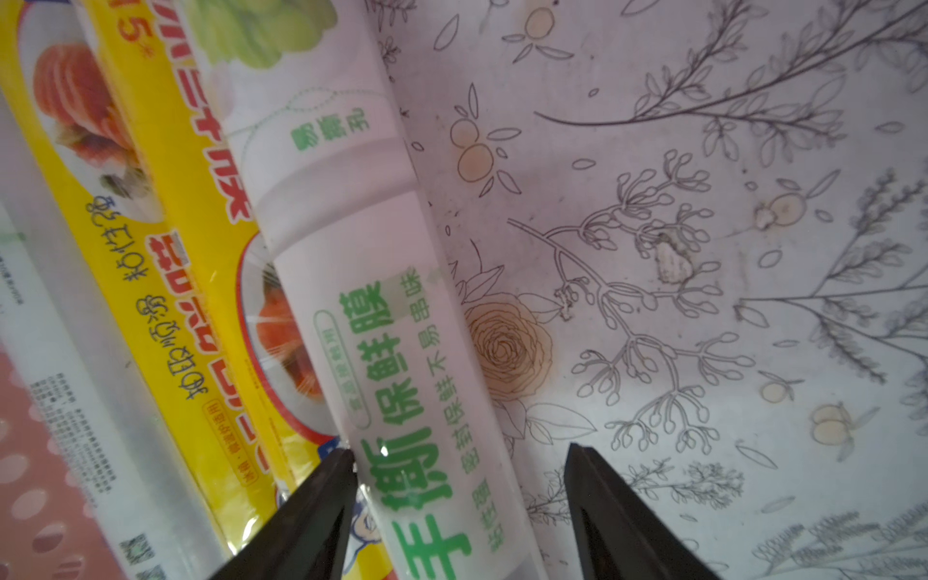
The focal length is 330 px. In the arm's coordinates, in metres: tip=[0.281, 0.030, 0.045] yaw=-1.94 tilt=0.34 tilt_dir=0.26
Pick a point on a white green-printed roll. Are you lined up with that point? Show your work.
White green-printed roll: at (382, 351)
Going straight down, the gripper lands at: (460, 471)
Offset right in the image: about -0.017 m
Offset up in the image: about 0.038 m
Image right, in the arm's axes = (cos(yaw), sin(yaw)) = (cos(-1.94), sin(-1.94)) = (-0.361, -0.933)
Image up, in the arm's axes = (-sin(yaw), cos(yaw)) = (0.933, -0.361)
Move = offset right * image right + offset up * image up = -0.017 * (-0.361, -0.933) + 0.038 * (0.933, -0.361) = (0.042, 0.002) m
Target = tip + move = (0.281, 0.030) + (0.042, 0.002) = (0.323, 0.032) m
Length of the move = sqrt(0.042^2 + 0.002^2) = 0.042 m
Lined up (within 0.02 m)? 0.042 >= 0.02, so no
